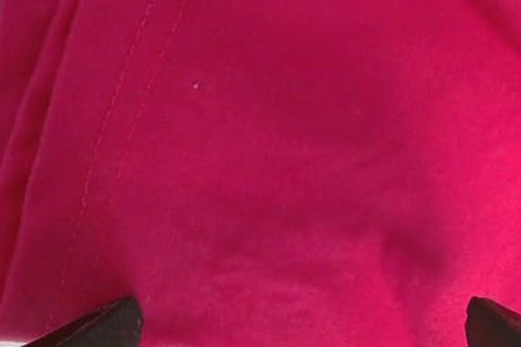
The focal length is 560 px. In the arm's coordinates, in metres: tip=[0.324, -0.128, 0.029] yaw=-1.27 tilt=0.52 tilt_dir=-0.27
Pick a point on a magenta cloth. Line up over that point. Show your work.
Magenta cloth: at (301, 124)
Spot straight below the gripper: (276, 294)
Offset right in the picture: about 0.008 m
Offset up in the picture: about 0.048 m
Picture right, in the arm's axes = (cos(yaw), sin(yaw)) = (cos(-1.27), sin(-1.27)) = (0.296, -0.955)
Picture up, in the arm's axes = (-sin(yaw), cos(yaw)) = (0.955, 0.296)
Move = offset right * picture right + offset up * picture up = 0.008 * (0.296, -0.955) + 0.048 * (0.955, 0.296) = (0.048, 0.007) m
New position = tip + move = (0.324, -0.128) + (0.048, 0.007) = (0.372, -0.121) m
Length of the move = sqrt(0.048^2 + 0.007^2) = 0.049 m
Lined up already (within 0.02 m)? 0.049 >= 0.02, so no
